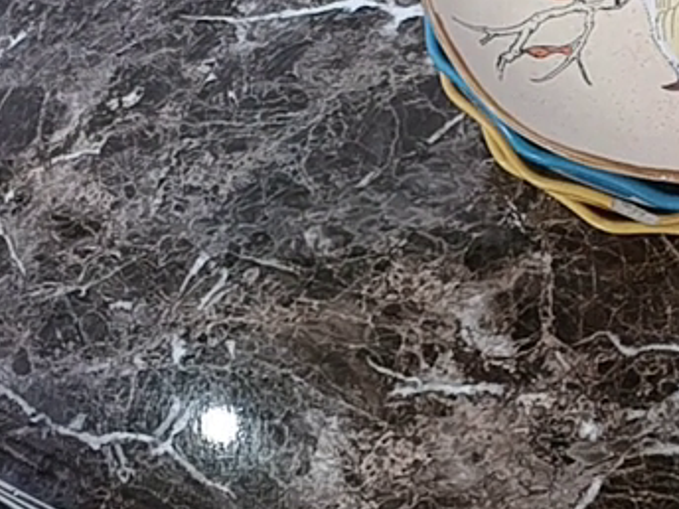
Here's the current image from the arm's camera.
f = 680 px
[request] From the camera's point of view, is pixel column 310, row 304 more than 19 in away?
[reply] No.
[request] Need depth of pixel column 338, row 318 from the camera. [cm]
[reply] 30.4 cm.
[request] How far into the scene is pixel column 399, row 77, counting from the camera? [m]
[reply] 0.331 m.
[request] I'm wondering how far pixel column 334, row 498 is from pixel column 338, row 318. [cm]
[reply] 8.0 cm.
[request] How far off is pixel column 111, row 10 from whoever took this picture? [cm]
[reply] 43.3 cm.
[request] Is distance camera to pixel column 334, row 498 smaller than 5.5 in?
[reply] No.
